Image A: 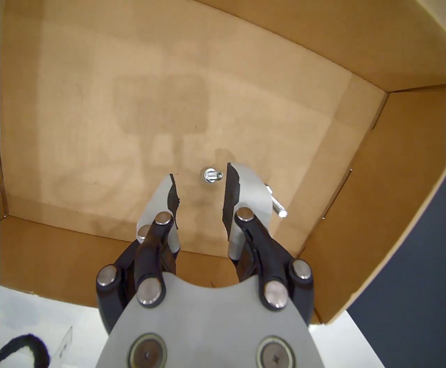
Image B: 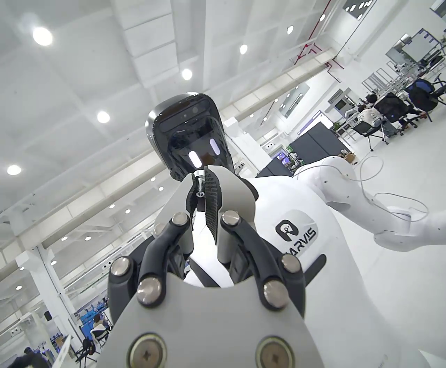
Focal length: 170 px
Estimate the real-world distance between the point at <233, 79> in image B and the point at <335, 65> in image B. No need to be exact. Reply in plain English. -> The distance from the point at <233, 79> in image B to the point at <335, 65> in image B is 4298 mm.
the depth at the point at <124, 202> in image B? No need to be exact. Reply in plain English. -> The depth of the point at <124, 202> in image B is 5087 mm.
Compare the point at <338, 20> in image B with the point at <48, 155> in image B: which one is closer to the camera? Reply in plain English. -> For the point at <338, 20> in image B versus the point at <48, 155> in image B, closer to the camera is the point at <48, 155> in image B.
